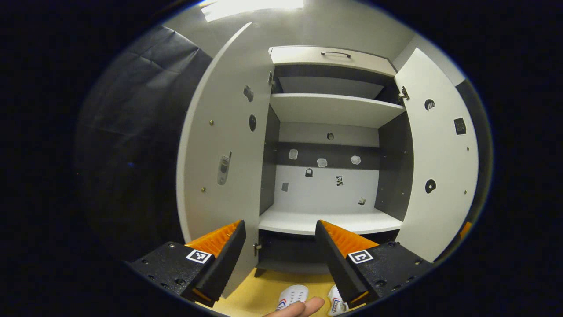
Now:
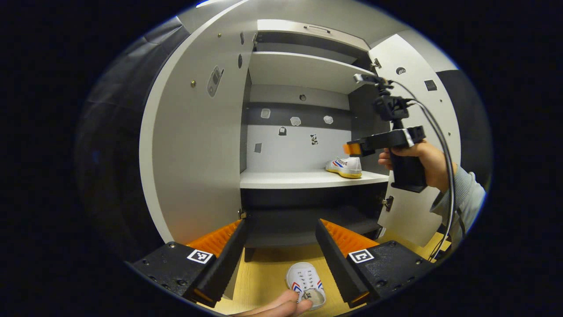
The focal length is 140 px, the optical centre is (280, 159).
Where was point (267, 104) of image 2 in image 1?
[294, 144]
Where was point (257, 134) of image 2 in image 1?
[285, 173]
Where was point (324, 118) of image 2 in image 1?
[352, 158]
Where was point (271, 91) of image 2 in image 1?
[299, 131]
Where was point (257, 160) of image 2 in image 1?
[283, 198]
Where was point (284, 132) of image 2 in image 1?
[310, 173]
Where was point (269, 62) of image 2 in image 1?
[291, 104]
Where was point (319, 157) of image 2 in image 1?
[344, 199]
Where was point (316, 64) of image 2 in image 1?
[339, 104]
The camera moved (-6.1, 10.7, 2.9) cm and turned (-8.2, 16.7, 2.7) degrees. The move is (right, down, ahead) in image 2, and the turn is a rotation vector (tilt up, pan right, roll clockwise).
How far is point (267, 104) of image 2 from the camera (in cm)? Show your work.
Same point in image 1: (294, 144)
Lens distortion: too large to triangulate
Depth by eye ~ 54.7 cm
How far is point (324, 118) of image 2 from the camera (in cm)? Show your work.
Same point in image 1: (352, 158)
Lens distortion: too large to triangulate
Depth by eye ~ 59.1 cm
